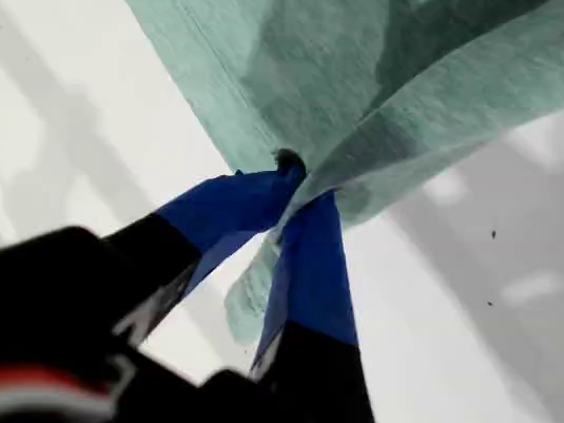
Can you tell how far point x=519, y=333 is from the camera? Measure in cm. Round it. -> 17 centimeters
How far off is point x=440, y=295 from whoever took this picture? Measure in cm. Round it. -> 18 centimeters
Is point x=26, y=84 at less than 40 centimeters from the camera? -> Yep
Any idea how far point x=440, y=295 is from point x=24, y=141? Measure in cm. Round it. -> 21 centimeters
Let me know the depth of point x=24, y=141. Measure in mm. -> 263 millimeters
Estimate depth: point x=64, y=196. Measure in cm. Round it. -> 27 centimeters
